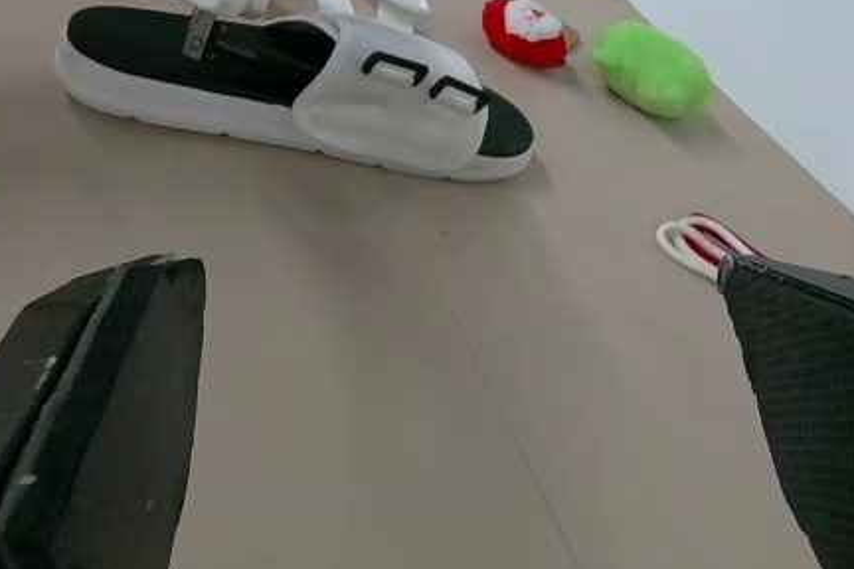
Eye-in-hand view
> Grasp planning: width of the white velcro strap at (376, 105) (metres)?
0.069
> Camera distance of the white velcro strap at (376, 105) (metres)?
0.398
